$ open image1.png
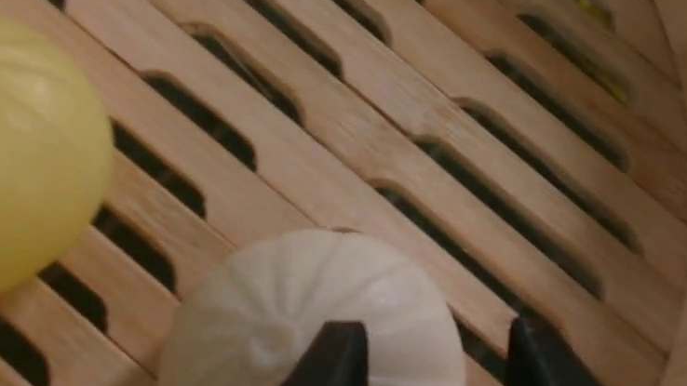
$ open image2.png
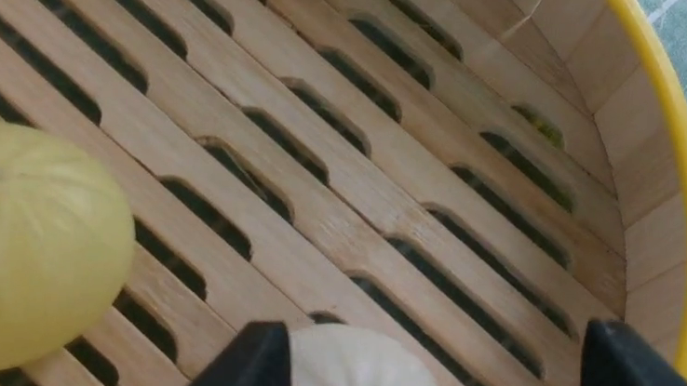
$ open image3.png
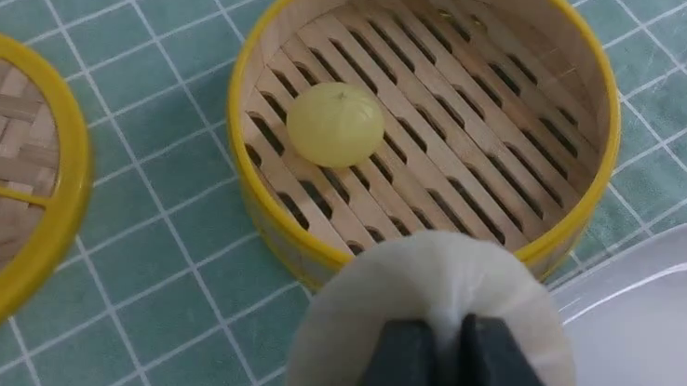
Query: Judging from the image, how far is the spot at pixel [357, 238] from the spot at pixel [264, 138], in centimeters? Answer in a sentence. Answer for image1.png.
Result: The actual distance between the spot at pixel [357, 238] and the spot at pixel [264, 138] is close to 4.3 centimetres.
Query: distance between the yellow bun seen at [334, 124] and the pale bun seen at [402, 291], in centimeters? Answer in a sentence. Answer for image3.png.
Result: A straight line from the yellow bun seen at [334, 124] to the pale bun seen at [402, 291] would be 35.9 centimetres long.
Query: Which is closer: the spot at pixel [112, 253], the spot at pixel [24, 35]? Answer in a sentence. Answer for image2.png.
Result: From the camera's viewpoint, the closer of the spot at pixel [112, 253] and the spot at pixel [24, 35] is the spot at pixel [112, 253].
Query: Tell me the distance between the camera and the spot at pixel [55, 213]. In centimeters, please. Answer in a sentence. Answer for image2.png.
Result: Seen from the camera, the spot at pixel [55, 213] lies at a depth of 17.8 centimetres.
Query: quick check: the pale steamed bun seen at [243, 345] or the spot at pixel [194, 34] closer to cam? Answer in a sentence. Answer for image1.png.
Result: Between the pale steamed bun seen at [243, 345] and the spot at pixel [194, 34], the one more in the foreground is the pale steamed bun seen at [243, 345].
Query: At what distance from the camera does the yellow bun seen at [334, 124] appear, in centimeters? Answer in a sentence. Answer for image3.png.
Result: From the lens, the yellow bun seen at [334, 124] is about 47.4 centimetres away.
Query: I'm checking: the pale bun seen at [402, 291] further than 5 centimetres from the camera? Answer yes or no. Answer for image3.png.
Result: Yes
